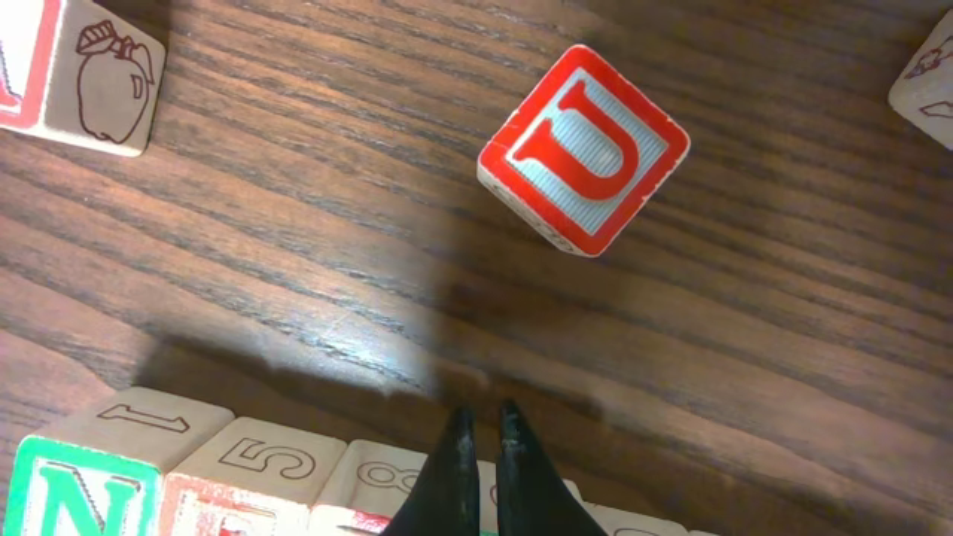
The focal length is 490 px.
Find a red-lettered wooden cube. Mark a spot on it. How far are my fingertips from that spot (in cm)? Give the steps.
Where the fingertips would meet: at (470, 443), depth ≈ 9.5 cm
Red-lettered wooden cube: at (581, 155), depth ≈ 9.1 cm
Ahead = object depth - fingertip depth = 9.1 - 9.5 = -0.4 cm
Right of the fingertips ≈ 2.1 cm
Down from the fingertips ≈ -5.6 cm
Straight-line distance = √(ahead² + right² + down²) = √((-0.4)² + 2.1² + (-5.6)²) = 6.0 cm
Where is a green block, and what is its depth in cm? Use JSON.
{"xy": [81, 486], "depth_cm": 9.6}
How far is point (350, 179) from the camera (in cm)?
12.2
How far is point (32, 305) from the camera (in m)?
0.125
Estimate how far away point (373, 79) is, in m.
0.120
